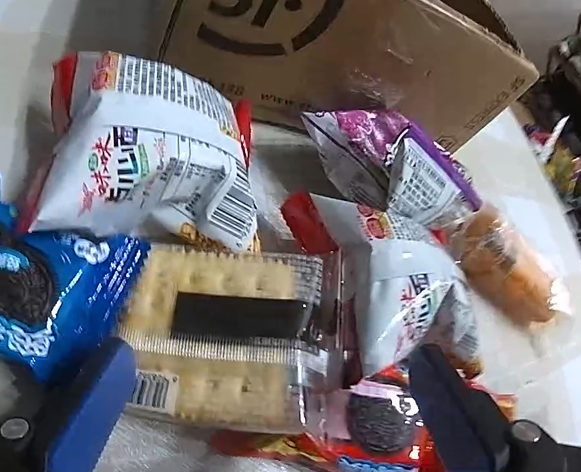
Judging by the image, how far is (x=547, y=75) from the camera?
1735mm

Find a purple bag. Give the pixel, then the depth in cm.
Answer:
(392, 164), 21.3 cm

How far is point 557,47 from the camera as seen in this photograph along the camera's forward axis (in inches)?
60.22

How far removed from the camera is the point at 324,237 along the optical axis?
7.24 inches

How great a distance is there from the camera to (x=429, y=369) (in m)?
0.100

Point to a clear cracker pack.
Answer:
(218, 331)

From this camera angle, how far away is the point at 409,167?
0.203 m

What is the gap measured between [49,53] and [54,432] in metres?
0.229

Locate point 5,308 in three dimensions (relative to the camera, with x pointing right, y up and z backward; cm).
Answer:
(-9.4, -2.4, -11.1)

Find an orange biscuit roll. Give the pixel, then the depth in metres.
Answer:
[505, 271], 0.267 metres

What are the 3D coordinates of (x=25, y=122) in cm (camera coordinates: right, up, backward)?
(-13.8, 6.0, -17.7)

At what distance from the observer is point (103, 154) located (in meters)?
0.129

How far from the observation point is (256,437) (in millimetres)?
151

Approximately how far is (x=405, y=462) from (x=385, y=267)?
88 millimetres

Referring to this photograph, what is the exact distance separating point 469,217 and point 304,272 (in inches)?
5.41

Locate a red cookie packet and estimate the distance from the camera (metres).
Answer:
[372,444], 0.153 metres

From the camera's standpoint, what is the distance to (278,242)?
0.212m

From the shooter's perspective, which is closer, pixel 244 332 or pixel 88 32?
pixel 244 332

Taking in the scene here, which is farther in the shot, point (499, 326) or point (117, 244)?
point (499, 326)

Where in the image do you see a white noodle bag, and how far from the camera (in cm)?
(145, 157), 13.5 cm

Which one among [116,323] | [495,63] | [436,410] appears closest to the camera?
[436,410]

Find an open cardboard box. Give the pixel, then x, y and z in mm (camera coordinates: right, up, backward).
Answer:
(318, 11), at (15, 110, -180)

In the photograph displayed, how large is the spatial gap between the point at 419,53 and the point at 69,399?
231 millimetres
